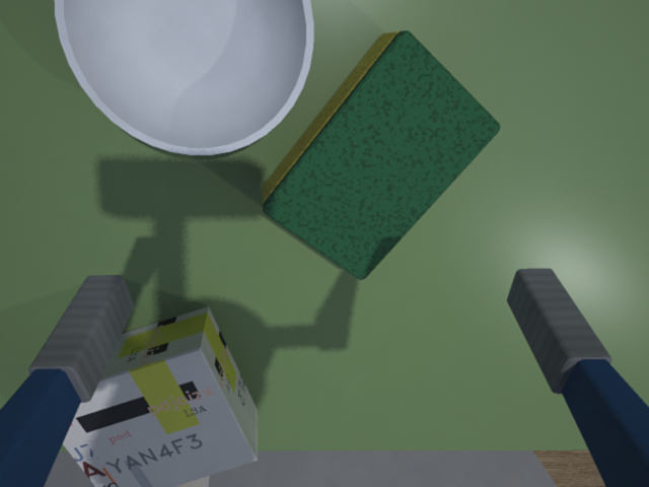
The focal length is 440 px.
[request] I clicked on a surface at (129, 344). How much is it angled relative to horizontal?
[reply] 90°
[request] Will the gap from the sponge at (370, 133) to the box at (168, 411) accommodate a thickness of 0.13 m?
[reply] no
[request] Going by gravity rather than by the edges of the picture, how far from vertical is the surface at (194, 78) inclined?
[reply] 90°
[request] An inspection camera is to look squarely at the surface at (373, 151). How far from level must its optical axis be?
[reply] 90°
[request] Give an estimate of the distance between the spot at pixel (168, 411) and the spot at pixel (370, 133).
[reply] 0.17 m
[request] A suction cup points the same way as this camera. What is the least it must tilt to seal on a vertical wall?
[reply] 65°
